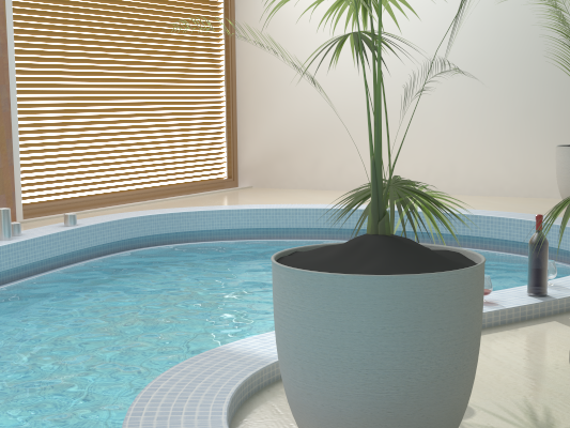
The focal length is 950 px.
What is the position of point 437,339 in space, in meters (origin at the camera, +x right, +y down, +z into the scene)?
(0.44, 0.36, 2.74)

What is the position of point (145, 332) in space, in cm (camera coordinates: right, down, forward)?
(-86, 73, 582)

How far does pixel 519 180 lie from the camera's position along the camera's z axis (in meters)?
11.2

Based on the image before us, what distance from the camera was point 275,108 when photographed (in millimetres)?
12703

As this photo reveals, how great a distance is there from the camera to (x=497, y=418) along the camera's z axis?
3418 millimetres

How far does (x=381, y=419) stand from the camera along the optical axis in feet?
9.06

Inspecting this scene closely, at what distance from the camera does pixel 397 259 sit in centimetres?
284

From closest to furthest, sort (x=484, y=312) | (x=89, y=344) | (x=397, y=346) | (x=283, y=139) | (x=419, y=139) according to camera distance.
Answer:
(x=397, y=346)
(x=484, y=312)
(x=89, y=344)
(x=419, y=139)
(x=283, y=139)

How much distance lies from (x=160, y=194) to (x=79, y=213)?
1.75 m

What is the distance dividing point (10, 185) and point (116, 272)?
159 cm

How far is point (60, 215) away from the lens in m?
9.76

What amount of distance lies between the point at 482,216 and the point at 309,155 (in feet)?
13.2

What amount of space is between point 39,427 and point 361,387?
191cm

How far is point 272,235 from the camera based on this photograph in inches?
387

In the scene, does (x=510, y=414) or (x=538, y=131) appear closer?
(x=510, y=414)

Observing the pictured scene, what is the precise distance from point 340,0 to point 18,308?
355cm

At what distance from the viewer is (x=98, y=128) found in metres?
11.0

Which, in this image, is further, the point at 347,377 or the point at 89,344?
the point at 89,344

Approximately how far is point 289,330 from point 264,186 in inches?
397

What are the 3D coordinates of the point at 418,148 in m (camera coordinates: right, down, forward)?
(1.62, -0.80, 11.75)

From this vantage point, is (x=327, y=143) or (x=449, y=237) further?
(x=327, y=143)

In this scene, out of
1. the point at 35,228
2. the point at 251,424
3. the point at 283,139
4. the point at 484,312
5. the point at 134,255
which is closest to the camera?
the point at 251,424

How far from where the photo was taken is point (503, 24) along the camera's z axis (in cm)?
1109
